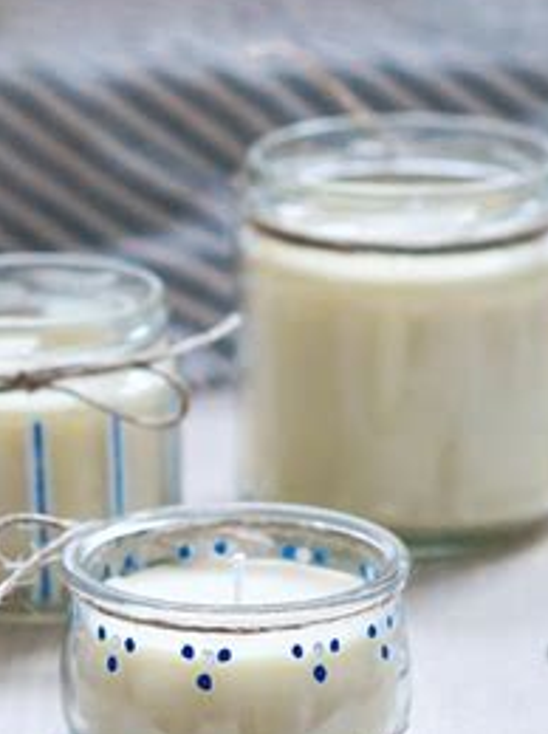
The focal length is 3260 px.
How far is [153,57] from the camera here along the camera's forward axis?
4.41ft

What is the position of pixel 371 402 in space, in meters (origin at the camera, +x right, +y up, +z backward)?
(0.03, -0.01, -1.02)

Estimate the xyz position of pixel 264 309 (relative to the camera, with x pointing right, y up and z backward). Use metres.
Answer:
(0.00, 0.02, -1.04)

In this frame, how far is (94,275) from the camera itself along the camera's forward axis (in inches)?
41.4

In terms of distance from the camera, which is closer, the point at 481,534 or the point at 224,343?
the point at 481,534

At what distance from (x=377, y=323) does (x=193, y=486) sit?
0.38ft

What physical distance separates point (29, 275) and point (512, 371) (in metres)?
0.16

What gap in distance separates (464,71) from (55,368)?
1.27ft

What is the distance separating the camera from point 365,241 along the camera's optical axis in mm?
1016

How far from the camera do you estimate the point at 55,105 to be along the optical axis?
1.32m

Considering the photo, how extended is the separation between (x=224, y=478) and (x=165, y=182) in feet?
0.79

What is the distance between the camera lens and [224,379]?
1.24 m

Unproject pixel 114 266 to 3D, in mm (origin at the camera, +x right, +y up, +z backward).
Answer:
(-51, 32, -1044)

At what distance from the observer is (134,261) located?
1.30m

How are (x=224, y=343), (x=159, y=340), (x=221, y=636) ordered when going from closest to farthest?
(x=221, y=636) → (x=159, y=340) → (x=224, y=343)

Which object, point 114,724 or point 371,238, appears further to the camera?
point 371,238

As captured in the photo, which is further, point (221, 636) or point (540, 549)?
point (540, 549)

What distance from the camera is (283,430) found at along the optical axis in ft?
3.41

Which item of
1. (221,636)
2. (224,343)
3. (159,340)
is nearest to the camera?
(221,636)

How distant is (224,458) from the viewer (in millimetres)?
1129

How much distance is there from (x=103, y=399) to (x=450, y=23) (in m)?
0.45

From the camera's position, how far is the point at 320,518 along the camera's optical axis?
92 cm
